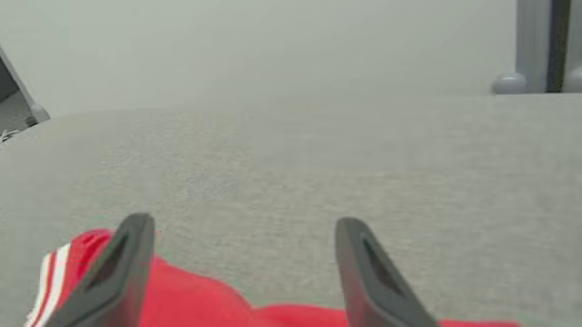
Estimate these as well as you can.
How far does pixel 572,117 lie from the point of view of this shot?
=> Roughly 29.4 centimeters from the viewpoint.
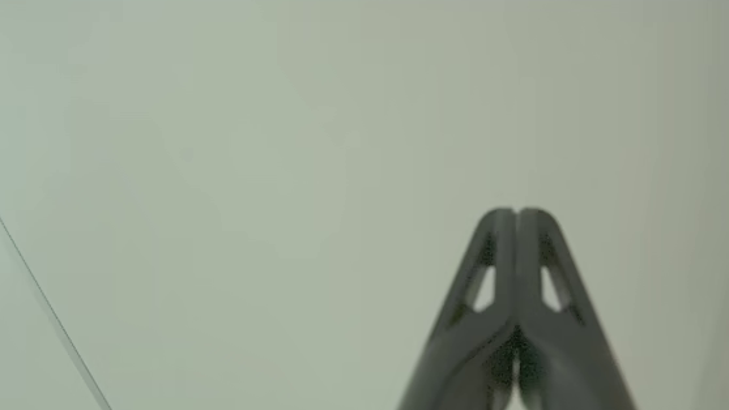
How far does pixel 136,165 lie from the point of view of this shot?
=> Roughly 92.2 centimeters from the viewpoint.
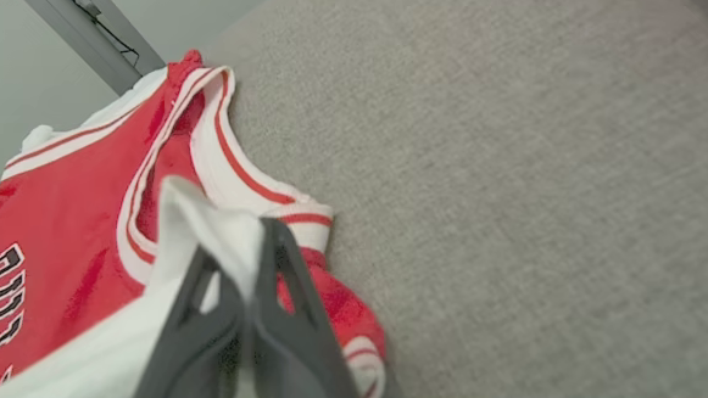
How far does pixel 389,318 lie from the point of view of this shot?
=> Roughly 16.3 centimeters from the viewpoint.
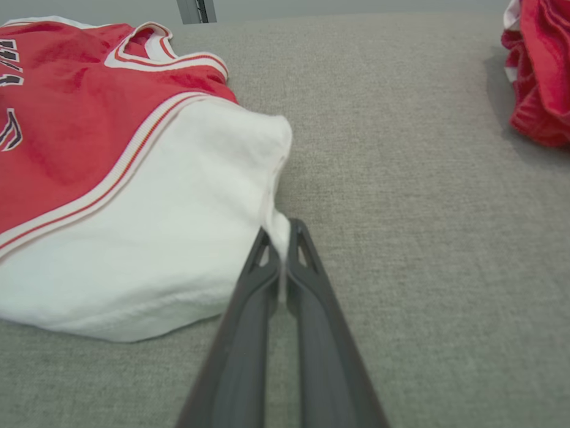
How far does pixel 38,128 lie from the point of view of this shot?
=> Roughly 16.7 centimeters from the viewpoint.
